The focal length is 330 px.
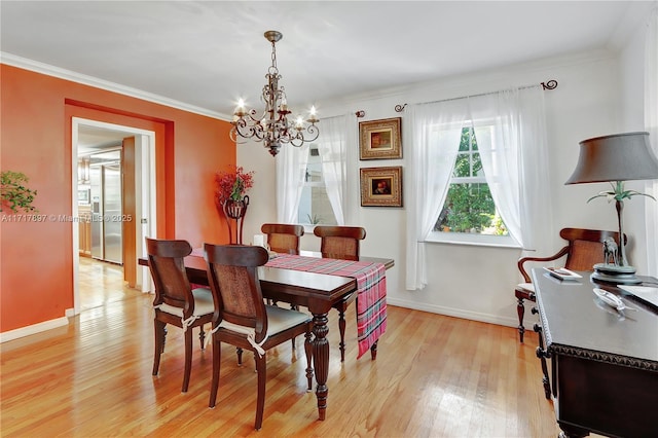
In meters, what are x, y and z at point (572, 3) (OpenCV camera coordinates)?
(1.60, -1.42, 2.18)

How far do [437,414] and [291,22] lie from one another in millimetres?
2724

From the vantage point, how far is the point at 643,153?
1529mm

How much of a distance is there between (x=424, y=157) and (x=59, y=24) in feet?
10.7

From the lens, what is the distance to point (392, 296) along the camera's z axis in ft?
12.8

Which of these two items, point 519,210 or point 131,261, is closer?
point 519,210

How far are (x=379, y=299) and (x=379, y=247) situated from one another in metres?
1.68

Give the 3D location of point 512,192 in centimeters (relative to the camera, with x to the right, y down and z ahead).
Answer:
(175, -25, 316)

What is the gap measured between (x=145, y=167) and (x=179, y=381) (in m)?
3.01

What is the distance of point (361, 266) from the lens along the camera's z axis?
92.0 inches

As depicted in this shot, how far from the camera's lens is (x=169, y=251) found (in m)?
2.04

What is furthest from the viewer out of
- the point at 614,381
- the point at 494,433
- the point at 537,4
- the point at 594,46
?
the point at 594,46

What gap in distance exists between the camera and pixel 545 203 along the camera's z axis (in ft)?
9.83

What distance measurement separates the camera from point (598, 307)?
3.94 ft

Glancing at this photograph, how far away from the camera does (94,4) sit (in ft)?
7.05

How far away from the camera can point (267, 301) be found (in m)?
3.09

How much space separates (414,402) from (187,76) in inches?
138

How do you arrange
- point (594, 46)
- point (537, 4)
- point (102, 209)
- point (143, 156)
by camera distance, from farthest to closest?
point (102, 209), point (143, 156), point (594, 46), point (537, 4)

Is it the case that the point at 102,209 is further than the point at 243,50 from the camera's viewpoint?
Yes

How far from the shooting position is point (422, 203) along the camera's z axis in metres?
3.59

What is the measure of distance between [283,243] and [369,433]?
197cm

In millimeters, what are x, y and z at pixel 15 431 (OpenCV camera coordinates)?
(-1652, 1120, 1746)

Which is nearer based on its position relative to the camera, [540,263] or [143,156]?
[540,263]
